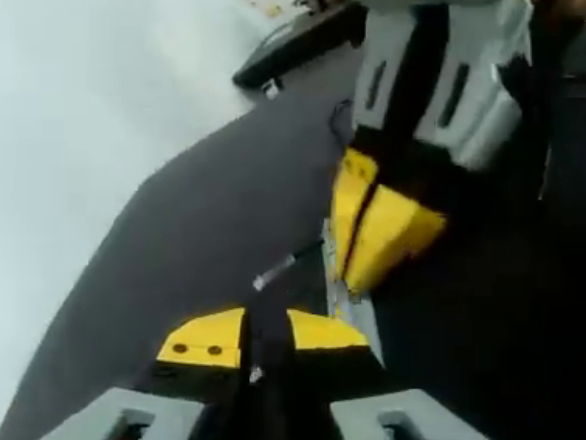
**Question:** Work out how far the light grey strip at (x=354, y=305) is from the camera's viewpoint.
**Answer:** 14.1 cm

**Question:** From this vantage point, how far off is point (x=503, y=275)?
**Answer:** 11.4 cm

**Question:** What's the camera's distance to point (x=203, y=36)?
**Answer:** 104.2 cm

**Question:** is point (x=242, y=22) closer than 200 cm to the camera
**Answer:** yes

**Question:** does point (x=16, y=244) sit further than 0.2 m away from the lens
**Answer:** yes

